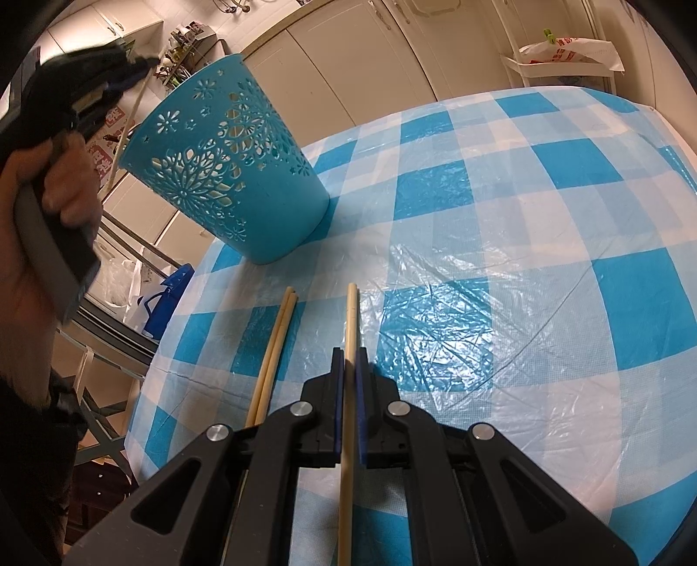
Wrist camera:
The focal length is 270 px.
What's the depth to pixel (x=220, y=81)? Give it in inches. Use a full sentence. The distance from the camera to pixel (x=220, y=81) is 4.7in.
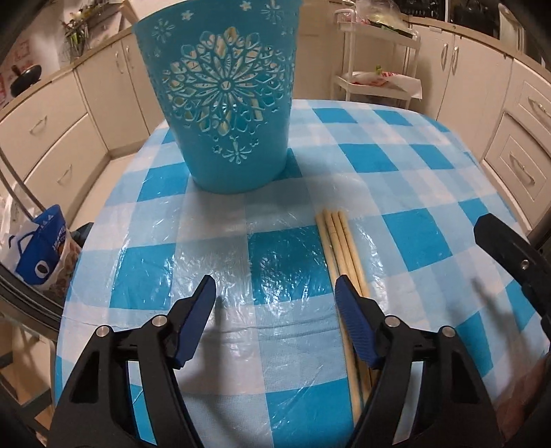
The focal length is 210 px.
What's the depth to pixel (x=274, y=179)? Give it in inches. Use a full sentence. The distance from the camera to pixel (x=274, y=179) is 7.8in.
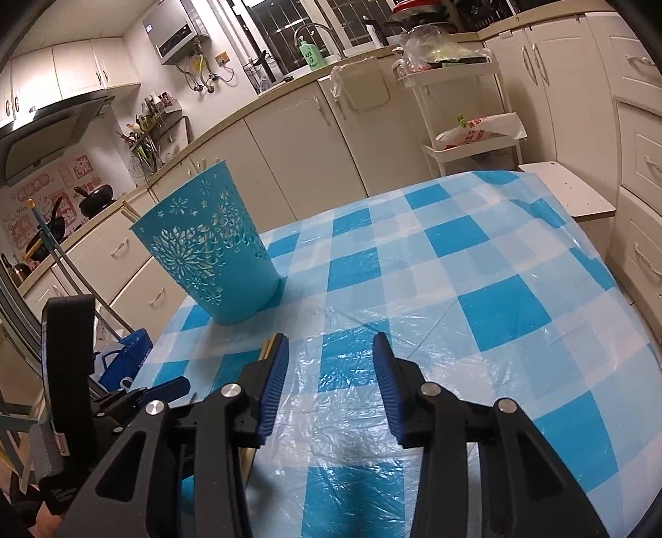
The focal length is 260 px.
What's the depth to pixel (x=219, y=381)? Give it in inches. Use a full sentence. The distance from the camera to pixel (x=219, y=381) is 8.5in.
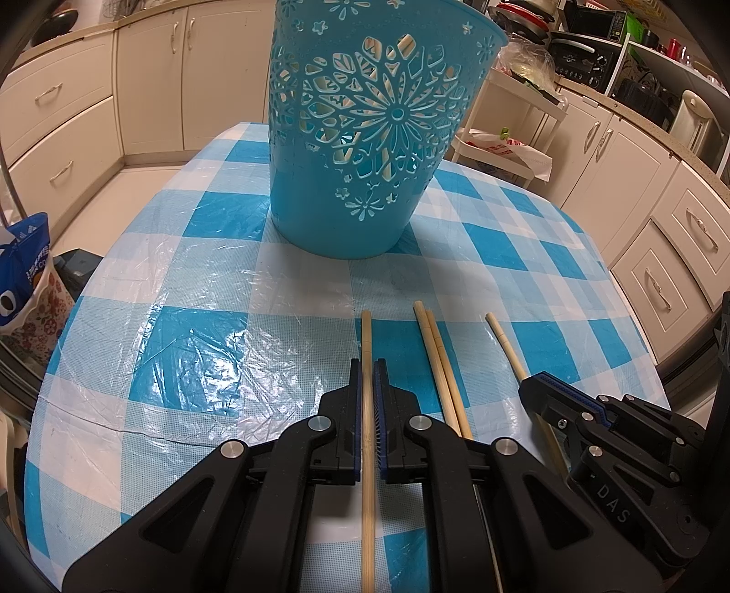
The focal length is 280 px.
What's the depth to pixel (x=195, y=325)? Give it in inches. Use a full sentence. The distance from the camera to pixel (x=195, y=325) is 4.9in.
